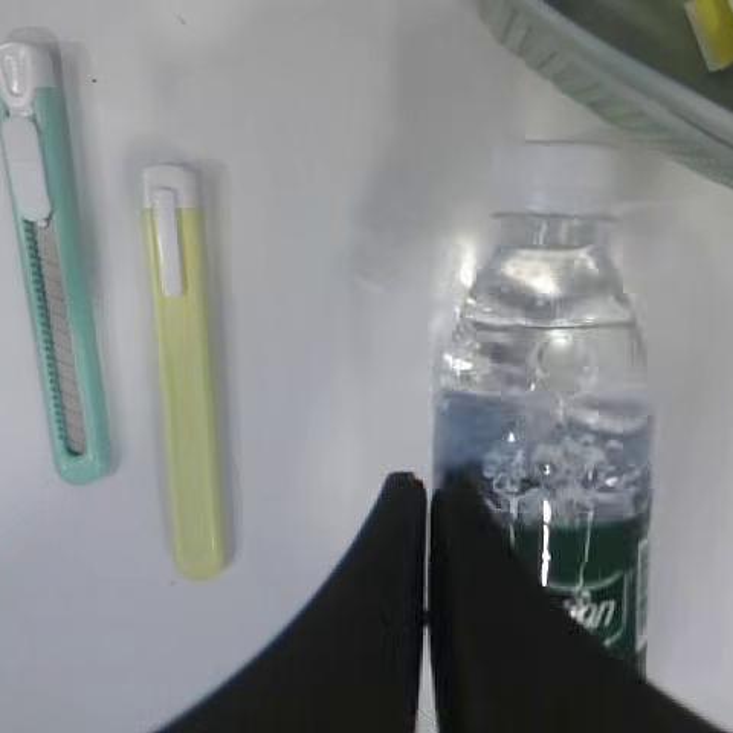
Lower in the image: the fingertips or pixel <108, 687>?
Pixel <108, 687>.
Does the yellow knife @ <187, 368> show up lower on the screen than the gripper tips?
No.
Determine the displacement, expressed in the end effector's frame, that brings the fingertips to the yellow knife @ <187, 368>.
6.8 cm left / 2.7 cm down / 10.1 cm forward.
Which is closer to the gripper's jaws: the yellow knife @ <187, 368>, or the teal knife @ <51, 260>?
The yellow knife.
